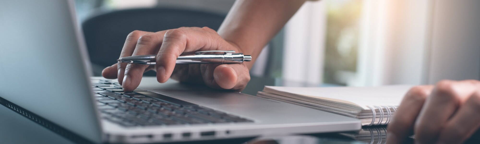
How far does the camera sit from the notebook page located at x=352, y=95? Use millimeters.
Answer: about 669mm
